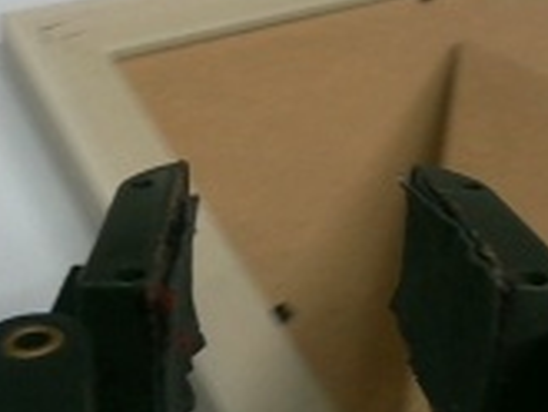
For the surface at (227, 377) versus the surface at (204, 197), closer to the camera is the surface at (227, 377).
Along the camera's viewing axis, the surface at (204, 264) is 0.180 m out.
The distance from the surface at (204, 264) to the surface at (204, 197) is 0.023 m.
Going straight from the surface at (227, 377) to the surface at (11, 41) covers 0.118 m.
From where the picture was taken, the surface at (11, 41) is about 0.208 m away.
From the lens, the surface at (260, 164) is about 0.206 m away.
